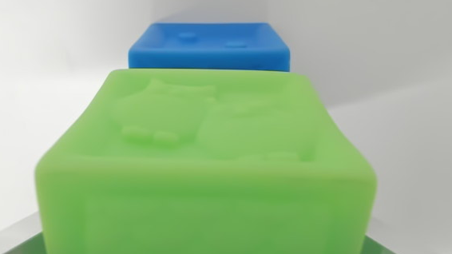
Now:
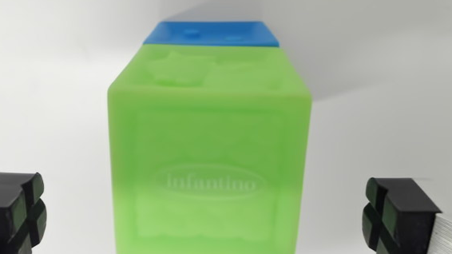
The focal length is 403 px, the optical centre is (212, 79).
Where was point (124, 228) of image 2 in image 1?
out of view
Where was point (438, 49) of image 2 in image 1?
out of view
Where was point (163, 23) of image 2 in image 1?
[155, 25]
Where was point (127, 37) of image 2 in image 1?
[114, 42]
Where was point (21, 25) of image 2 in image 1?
out of view
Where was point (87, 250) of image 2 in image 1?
out of view
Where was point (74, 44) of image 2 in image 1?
[55, 51]
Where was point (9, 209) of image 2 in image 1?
out of view
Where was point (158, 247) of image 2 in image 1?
out of view
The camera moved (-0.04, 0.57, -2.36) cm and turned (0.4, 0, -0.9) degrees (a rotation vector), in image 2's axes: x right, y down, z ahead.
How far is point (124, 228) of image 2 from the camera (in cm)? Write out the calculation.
Same point in image 1: out of view, so can't triangulate
Depth by eye ≈ 11.7 cm
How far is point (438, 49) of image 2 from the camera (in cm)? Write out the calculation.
Same point in image 1: out of view, so can't triangulate
Depth by eye ≈ 20.9 cm
